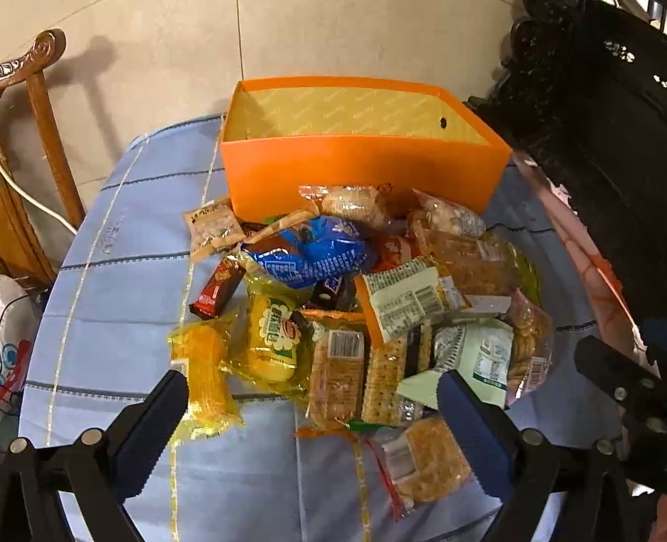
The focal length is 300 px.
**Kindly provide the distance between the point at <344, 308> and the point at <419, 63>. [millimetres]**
471 mm.

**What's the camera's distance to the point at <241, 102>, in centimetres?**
37.8 cm.

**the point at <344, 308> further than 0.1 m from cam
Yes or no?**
Yes.

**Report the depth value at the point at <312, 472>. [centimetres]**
19.8 cm.

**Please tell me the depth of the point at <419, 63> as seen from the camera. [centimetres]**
43.7 cm.

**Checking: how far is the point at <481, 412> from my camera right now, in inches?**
2.9 in.

